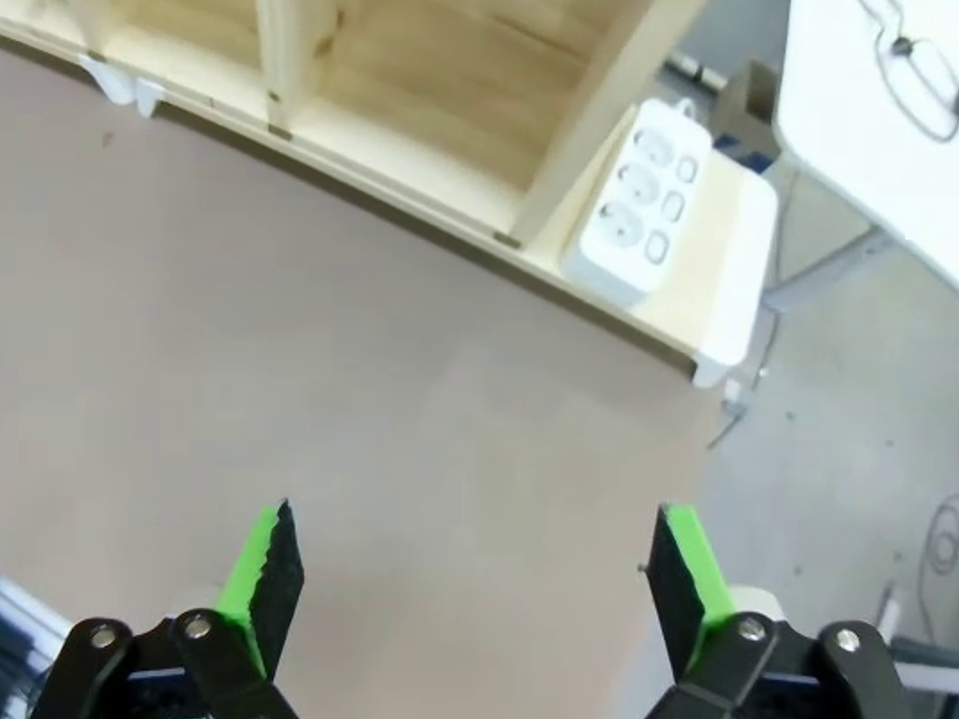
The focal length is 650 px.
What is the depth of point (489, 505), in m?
0.478
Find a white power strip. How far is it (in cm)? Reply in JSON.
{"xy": [623, 244], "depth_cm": 45.4}
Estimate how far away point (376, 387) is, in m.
0.487
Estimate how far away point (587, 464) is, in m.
0.500
